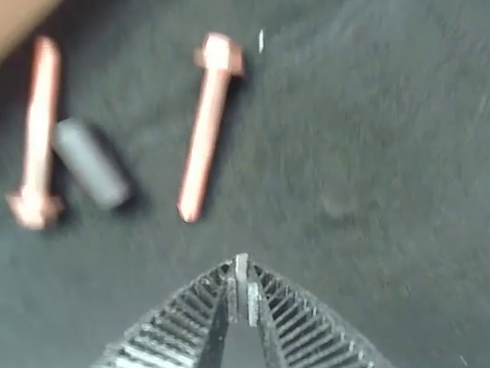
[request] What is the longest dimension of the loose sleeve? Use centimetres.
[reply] 4.2 centimetres.
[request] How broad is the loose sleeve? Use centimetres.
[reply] 1.9 centimetres.
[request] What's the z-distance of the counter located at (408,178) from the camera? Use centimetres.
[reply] 17.9 centimetres.
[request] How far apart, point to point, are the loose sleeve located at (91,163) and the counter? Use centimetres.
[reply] 13.5 centimetres.
